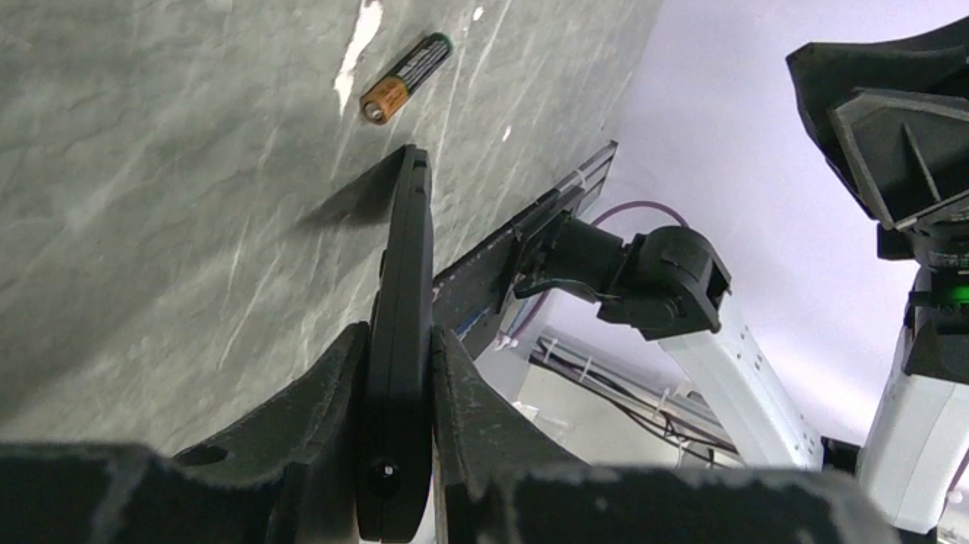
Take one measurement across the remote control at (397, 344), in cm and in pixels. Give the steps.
Real size ≈ 1.2 cm
Opposite edges: (369, 344), (430, 345)
Size in the image = √((430 - 369)² + (345 - 344)²) = 61 px
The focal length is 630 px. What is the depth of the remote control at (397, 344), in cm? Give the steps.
Depth = focal length × real size / size in the image = 630 × 1.2 / 61 = 12.4 cm
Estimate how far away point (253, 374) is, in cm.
20.4
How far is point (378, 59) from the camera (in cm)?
19.2
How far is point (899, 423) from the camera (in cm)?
45.7
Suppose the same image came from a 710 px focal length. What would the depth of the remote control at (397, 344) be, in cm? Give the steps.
Depth = focal length × real size / size in the image = 710 × 1.2 / 61 = 14.0 cm
